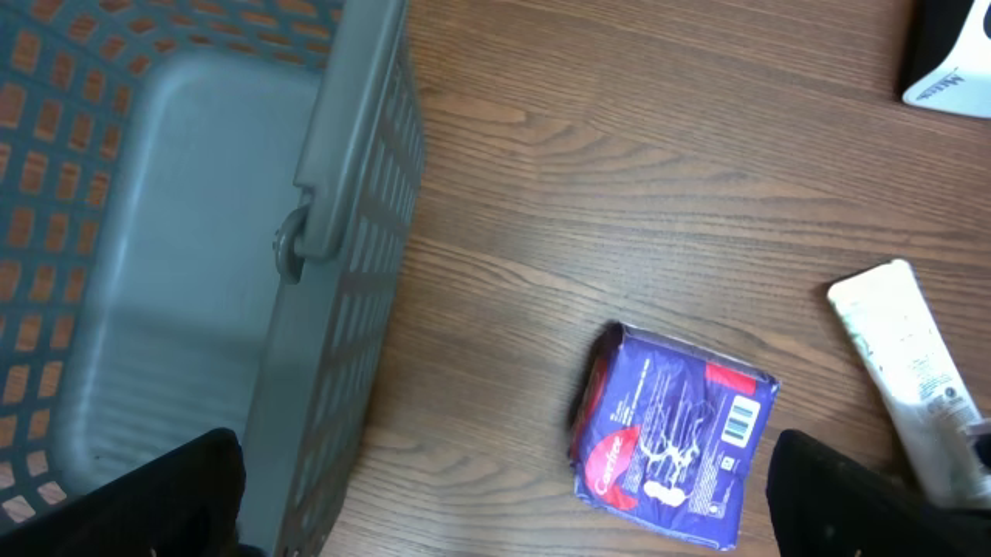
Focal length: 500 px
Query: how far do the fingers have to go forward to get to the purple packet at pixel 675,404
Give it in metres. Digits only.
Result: 0.204
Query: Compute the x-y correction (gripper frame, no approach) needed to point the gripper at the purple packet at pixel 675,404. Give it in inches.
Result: right 4.9; down 6.2
